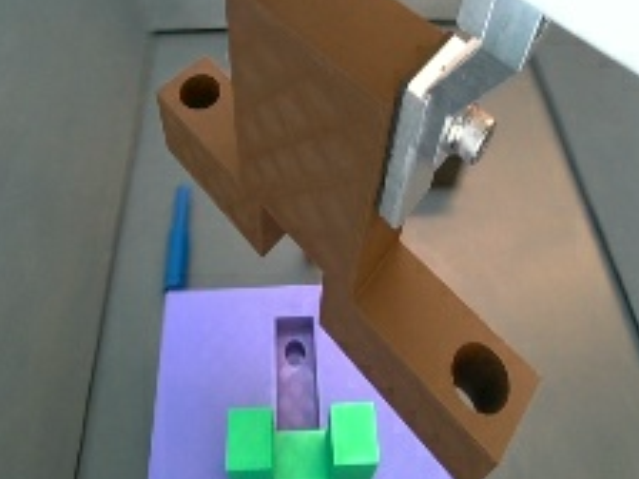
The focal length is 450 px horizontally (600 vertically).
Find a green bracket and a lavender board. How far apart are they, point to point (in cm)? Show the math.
Green bracket: pixel (261, 460), depth: about 28.9 cm
Lavender board: pixel (218, 354), depth: about 37.7 cm
Difference in the image plane: about 5.2 cm
Depth difference = 37.7 - 28.9 = 8.8 cm
Straight-line distance = sqrt(difference in the image plane^2 + depth difference^2) = sqrt(5.2^2 + 8.8^2) = 10.2 cm
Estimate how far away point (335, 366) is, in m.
0.37
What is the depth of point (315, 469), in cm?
32.7
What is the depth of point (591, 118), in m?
0.53
